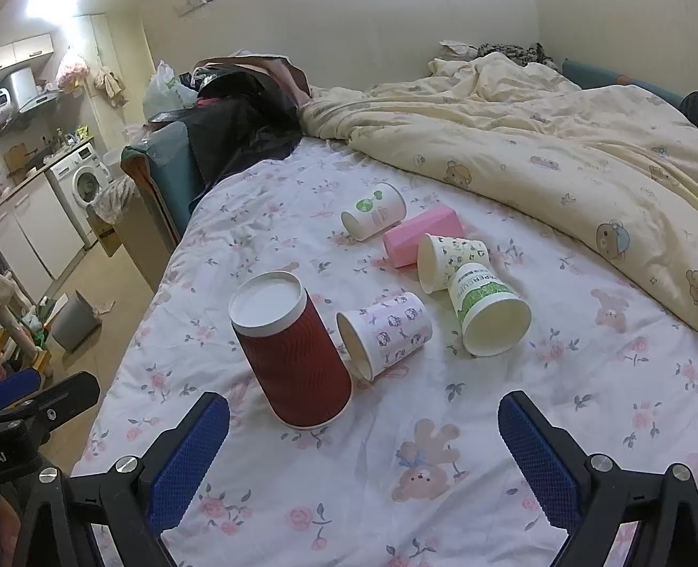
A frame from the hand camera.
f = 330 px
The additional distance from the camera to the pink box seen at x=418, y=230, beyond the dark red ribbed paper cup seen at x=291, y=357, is seven inches.
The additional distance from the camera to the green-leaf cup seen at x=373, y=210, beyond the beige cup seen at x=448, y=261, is five inches.
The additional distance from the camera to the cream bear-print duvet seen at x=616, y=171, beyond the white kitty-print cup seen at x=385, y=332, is five inches.
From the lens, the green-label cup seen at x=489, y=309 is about eleven inches away.
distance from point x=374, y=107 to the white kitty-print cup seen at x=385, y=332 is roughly twenty-eight inches
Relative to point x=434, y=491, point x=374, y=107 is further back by twenty-three inches.
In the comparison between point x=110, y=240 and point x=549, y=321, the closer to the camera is point x=549, y=321.
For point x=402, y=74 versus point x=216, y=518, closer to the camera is point x=216, y=518.
